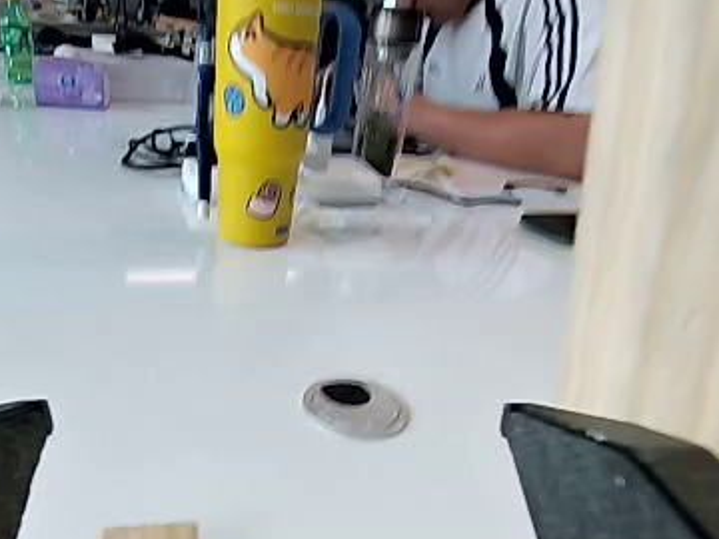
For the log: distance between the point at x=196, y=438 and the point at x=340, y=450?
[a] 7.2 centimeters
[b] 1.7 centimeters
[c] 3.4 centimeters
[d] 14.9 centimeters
[a]
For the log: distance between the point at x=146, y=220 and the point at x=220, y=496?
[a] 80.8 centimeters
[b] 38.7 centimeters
[b]
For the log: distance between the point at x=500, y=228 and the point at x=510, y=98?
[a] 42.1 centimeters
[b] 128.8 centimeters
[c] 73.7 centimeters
[a]
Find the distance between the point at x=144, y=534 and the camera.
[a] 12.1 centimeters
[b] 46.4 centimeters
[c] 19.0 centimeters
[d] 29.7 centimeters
[c]
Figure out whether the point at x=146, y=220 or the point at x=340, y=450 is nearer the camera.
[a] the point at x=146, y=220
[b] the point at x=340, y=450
[b]
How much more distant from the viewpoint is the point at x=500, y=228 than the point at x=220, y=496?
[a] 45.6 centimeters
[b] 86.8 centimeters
[a]
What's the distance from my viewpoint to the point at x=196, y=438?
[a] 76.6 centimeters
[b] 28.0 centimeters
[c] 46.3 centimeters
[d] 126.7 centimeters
[b]
